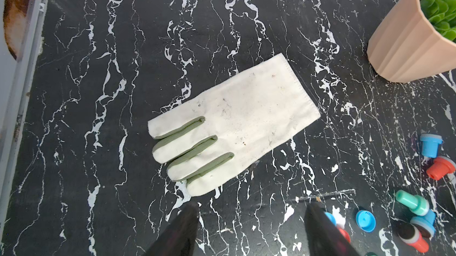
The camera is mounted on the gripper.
If I tell someone standing where the camera is to look right of the blue cap at pixel <365, 218> to find the white gardening glove at pixel <243, 117>, is that correct advice?

no

If a robot misplaced the potted plant at pixel <419, 44> onto the white gardening glove at pixel <243, 117>'s location, which direction in the image fixes it, right or left?

right

In pixel coordinates where y counts downward from the top row, which of the white gardening glove at pixel <243, 117> or the blue cap at pixel <365, 218> has the larger y value?

the blue cap

